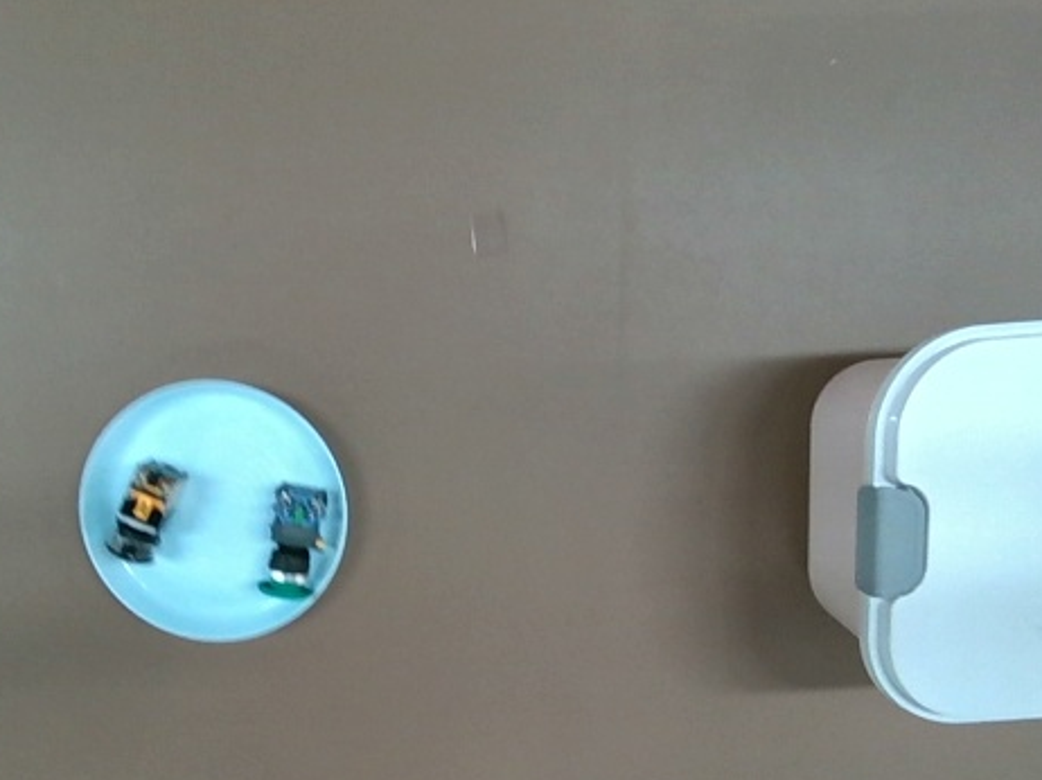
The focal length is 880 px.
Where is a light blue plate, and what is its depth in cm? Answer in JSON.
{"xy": [213, 420], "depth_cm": 61.4}
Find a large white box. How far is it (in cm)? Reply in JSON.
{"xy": [1009, 438], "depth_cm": 48.4}
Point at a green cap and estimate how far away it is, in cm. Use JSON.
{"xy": [287, 589], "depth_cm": 61.0}
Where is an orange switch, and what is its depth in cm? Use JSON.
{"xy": [147, 510], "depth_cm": 58.5}
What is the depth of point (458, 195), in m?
0.600
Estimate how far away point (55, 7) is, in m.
0.568
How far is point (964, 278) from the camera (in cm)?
62.6
